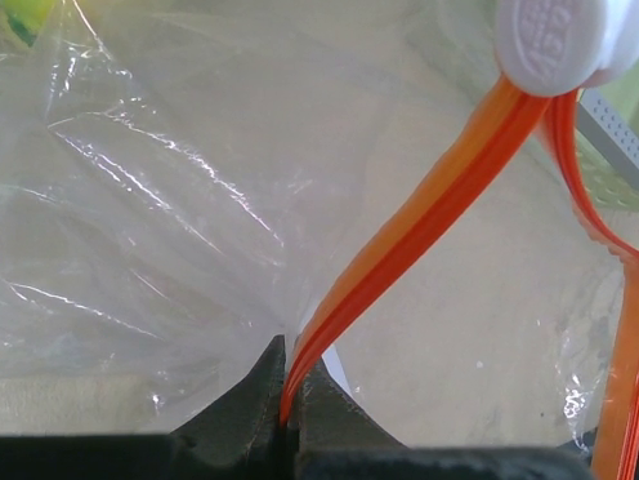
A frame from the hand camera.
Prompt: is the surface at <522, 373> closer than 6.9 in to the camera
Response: No.

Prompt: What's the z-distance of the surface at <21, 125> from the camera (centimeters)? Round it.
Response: 20 cm.

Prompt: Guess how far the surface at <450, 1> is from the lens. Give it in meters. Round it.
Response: 0.28 m.

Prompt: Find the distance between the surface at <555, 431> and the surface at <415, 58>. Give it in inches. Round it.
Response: 12 in.

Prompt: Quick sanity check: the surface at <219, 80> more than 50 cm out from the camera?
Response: No.

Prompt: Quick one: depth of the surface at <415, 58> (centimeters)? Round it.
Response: 28 cm.

